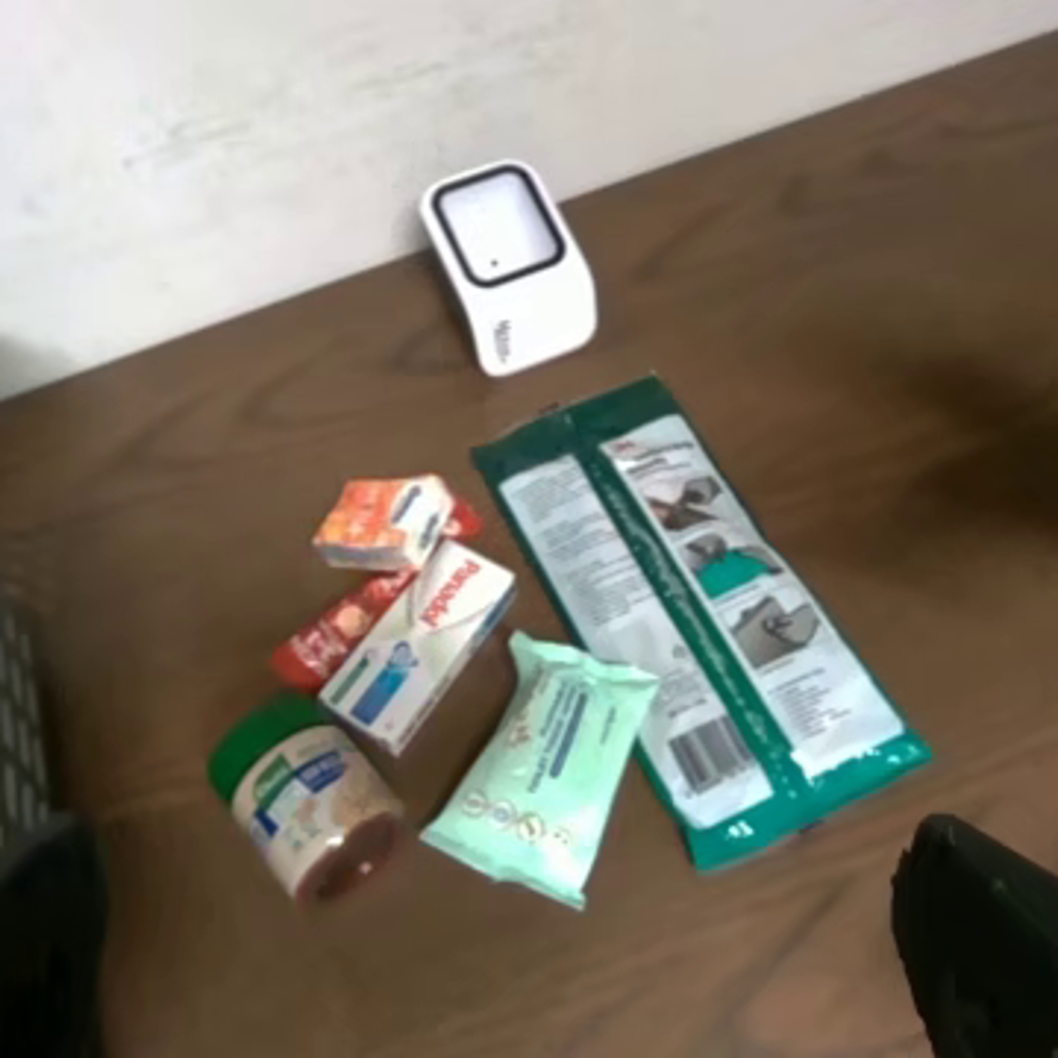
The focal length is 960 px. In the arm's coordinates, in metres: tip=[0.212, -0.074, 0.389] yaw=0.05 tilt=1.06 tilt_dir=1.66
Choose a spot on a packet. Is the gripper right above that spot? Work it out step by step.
Packet: at (521, 824)
Where the gripper would land: below the picture
Offset right in the picture: about -0.009 m
Offset up in the picture: about 0.123 m
Picture right, in the arm's axes = (cos(yaw), sin(yaw)) = (cos(0.05), sin(0.05)) = (0.999, 0.050)
Picture up, in the arm's axes = (-sin(yaw), cos(yaw)) = (-0.050, 0.999)
Move = offset right * picture right + offset up * picture up = -0.009 * (0.999, 0.050) + 0.123 * (-0.050, 0.999) = (-0.015, 0.122) m
Goal = tip + move = (0.212, -0.074) + (-0.015, 0.122) = (0.197, 0.048) m
Distance to move = sqrt((-0.015)^2 + 0.122^2) = 0.123 m
Lined up (within 0.02 m)? 0.123 >= 0.02, so no
